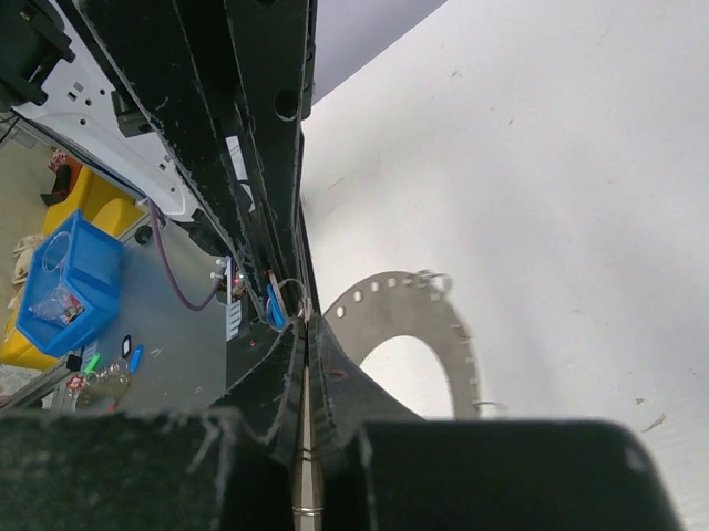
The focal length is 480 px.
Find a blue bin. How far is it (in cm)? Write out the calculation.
Location: (78, 257)
Opposite edges: (24, 335), (118, 241)
Size in the image = √((118 - 24)² + (335 - 241)²) = 133 px
Actual size ≈ 24.5 cm
Distance from the camera = focal length · actual size / size in the image = 480 · 24.5 / 133 = 88.4 cm
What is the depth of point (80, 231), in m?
0.906
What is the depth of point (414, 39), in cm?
68.5
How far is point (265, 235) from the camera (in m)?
0.161
